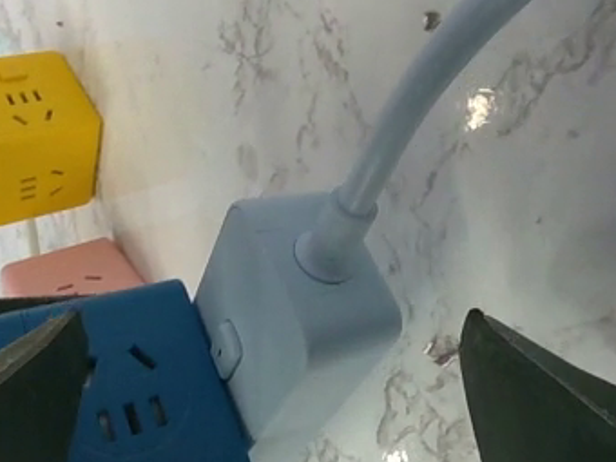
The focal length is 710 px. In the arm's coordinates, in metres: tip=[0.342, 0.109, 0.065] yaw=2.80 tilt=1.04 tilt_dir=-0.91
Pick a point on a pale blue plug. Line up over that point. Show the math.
Pale blue plug: pixel (294, 314)
Going straight down, the gripper lands at: (291, 325)
Offset right in the image ≈ 0.001 m
Offset up in the image ≈ 0.003 m
Image right, in the arm's axes = (cos(yaw), sin(yaw)) = (cos(2.80), sin(2.80)) = (-0.942, 0.335)
Image up, in the arm's axes = (-sin(yaw), cos(yaw)) = (-0.335, -0.942)
Move = offset right · image right + offset up · image up = 0.001 · (-0.942, 0.335) + 0.003 · (-0.335, -0.942) = (-0.002, -0.002) m
Target = tip + move = (0.342, 0.109) + (-0.002, -0.002) = (0.340, 0.107) m
Distance to move = √((-0.002)² + (-0.002)²) = 0.003 m
Lined up before the move (within 0.02 m)? 0.003 < 0.02, so yes
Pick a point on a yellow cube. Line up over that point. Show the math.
Yellow cube: pixel (26, 160)
Going straight down, the gripper lands at: (291, 325)
Offset right in the image ≈ -0.224 m
Offset up in the image ≈ -0.017 m, after correcting for the viewing angle (in raw pixels, the point is above the landing spot)
Image right, in the arm's axes = (cos(yaw), sin(yaw)) = (cos(2.80), sin(2.80)) = (-0.942, 0.335)
Image up, in the arm's axes = (-sin(yaw), cos(yaw)) = (-0.335, -0.942)
Move = offset right · image right + offset up · image up = -0.224 · (-0.942, 0.335) + (-0.017) · (-0.335, -0.942) = (0.217, -0.059) m
Target = tip + move = (0.342, 0.109) + (0.217, -0.059) = (0.559, 0.050) m
Distance to move = √(0.217² + (-0.059)²) = 0.225 m
Lined up before the move (within 0.02 m)? 0.225 ≥ 0.02, so no
